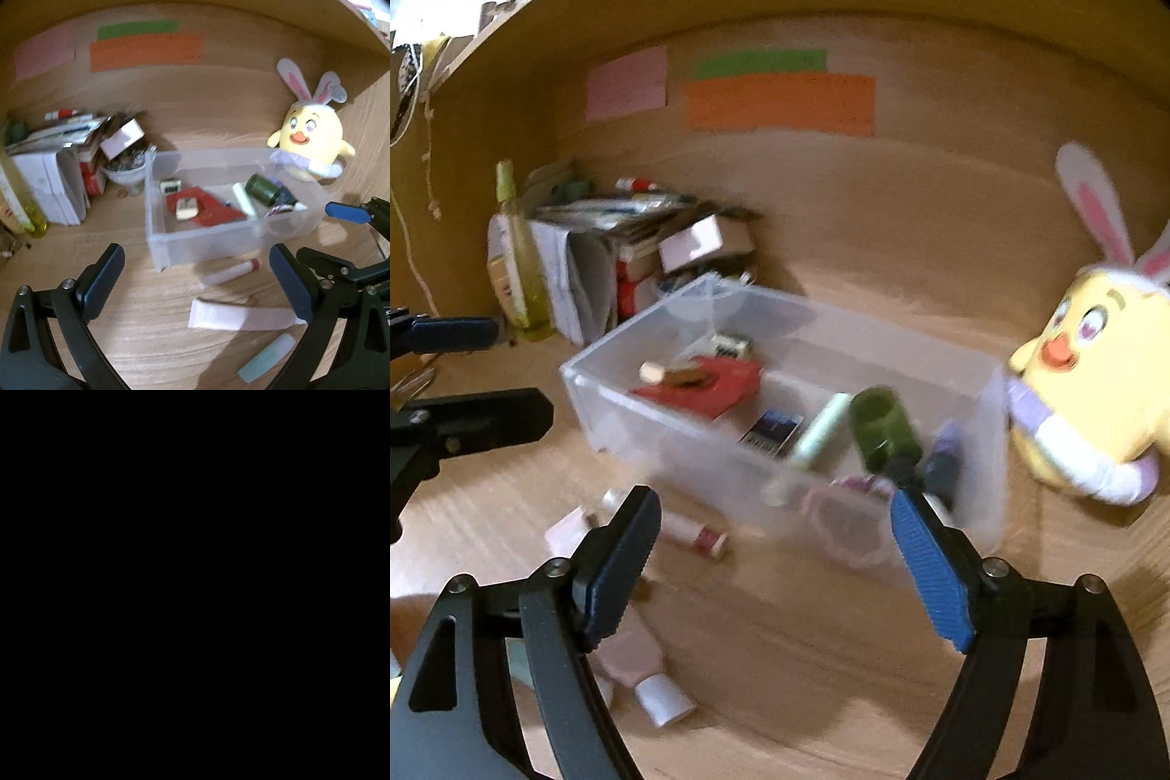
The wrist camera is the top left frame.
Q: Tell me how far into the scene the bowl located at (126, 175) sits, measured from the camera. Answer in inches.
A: 11.3
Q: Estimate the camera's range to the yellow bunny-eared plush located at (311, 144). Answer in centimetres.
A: 29.6
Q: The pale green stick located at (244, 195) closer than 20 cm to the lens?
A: no
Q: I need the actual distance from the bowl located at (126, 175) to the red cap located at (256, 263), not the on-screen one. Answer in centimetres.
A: 23.5
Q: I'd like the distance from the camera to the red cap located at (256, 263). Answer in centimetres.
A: 21.2
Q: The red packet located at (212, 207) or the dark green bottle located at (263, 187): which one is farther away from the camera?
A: dark green bottle
